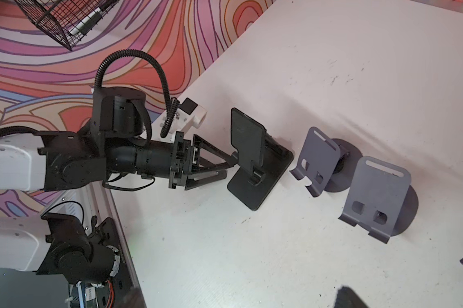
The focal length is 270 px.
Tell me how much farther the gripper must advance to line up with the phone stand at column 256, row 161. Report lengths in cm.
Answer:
31.9 cm
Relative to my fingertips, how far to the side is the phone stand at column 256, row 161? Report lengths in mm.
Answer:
right 18 mm
